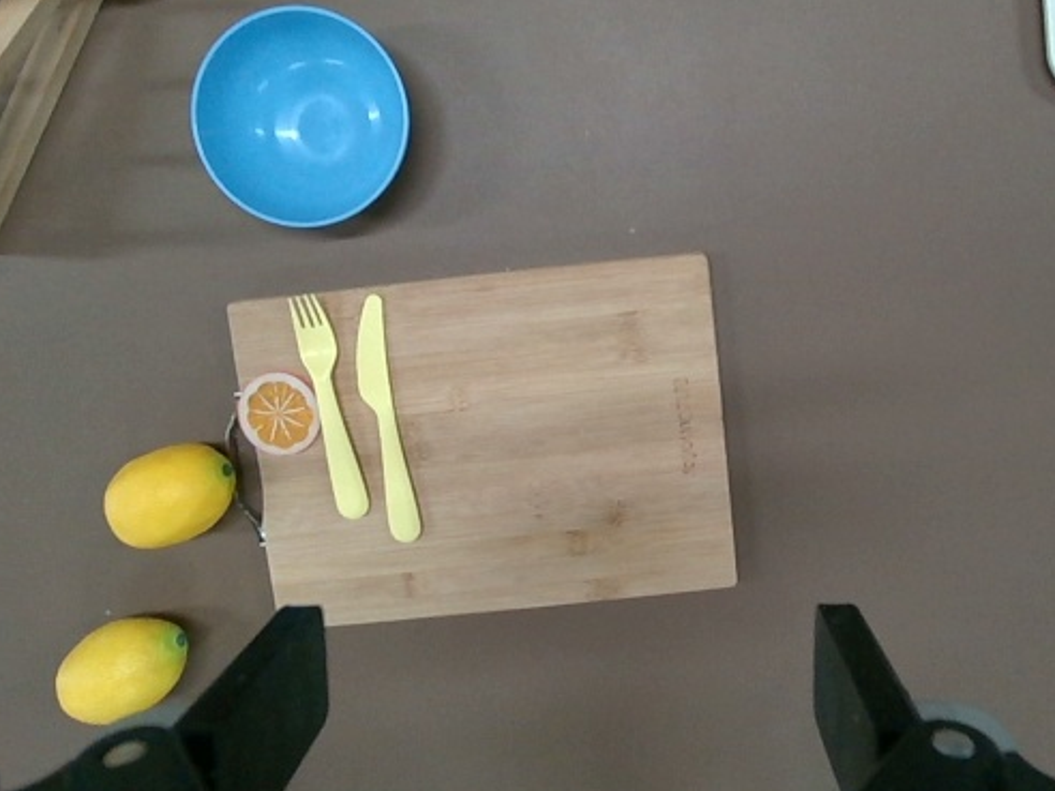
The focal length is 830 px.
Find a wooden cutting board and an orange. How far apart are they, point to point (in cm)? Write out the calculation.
Wooden cutting board: at (558, 395), depth ≈ 57.3 cm
Orange: at (277, 406), depth ≈ 57.0 cm
Gap across the image ≈ 19.3 cm
Depth gap = 57.3 - 57.0 = 0.3 cm
Distance = √(gap across the image² + depth gap²) = √(19.3² + 0.3²) = 19.3 cm
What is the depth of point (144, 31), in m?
0.559
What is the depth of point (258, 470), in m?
0.586
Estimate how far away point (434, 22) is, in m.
0.560
